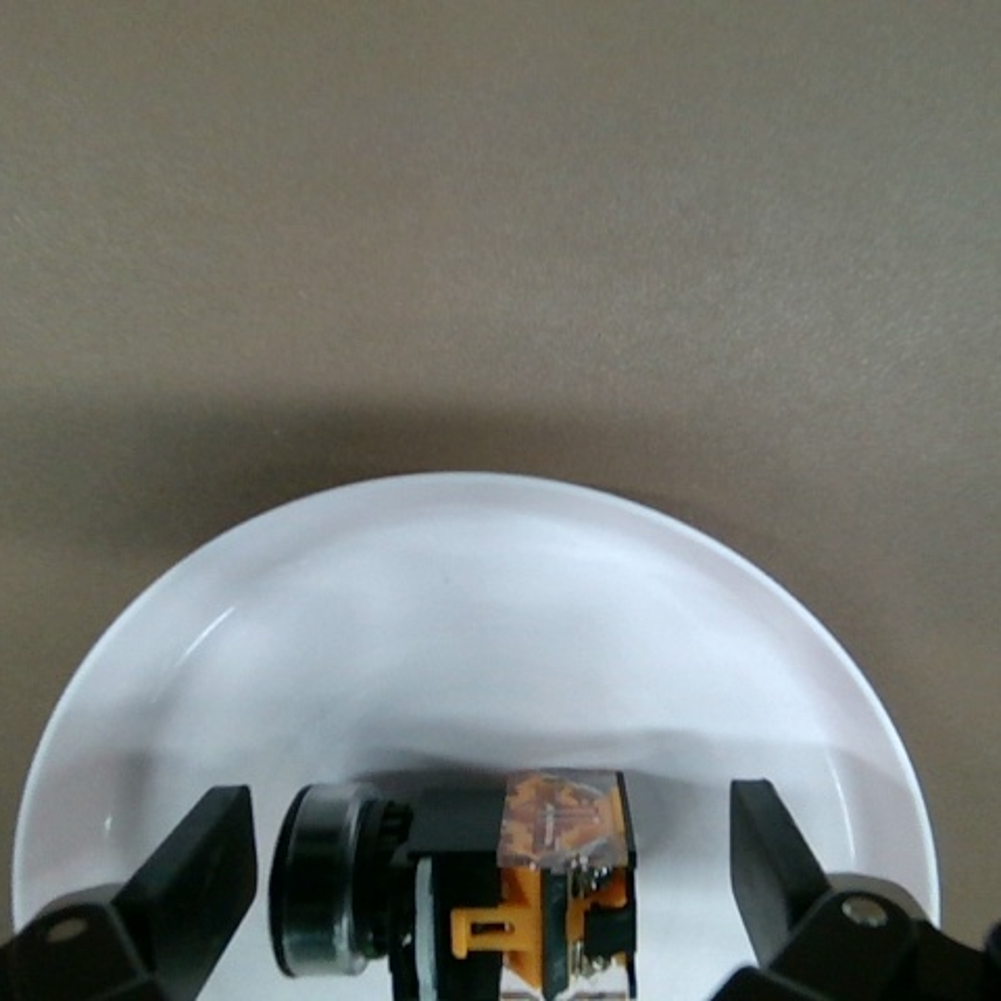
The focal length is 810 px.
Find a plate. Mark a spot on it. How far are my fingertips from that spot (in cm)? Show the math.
Where the fingertips would meet: at (491, 797), depth ≈ 16.4 cm
Plate: at (403, 630), depth ≈ 16.5 cm
Ahead = object depth − fingertip depth = 16.5 − 16.4 = 0.1 cm
Right of the fingertips ≈ -1.8 cm
Down from the fingertips ≈ -3.4 cm
Total distance = √(ahead² + right² + down²) = √(0.1² + (-1.8)² + (-3.4)²) = 3.8 cm
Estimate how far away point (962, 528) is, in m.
0.165
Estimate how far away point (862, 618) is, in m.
0.168
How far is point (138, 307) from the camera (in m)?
0.165
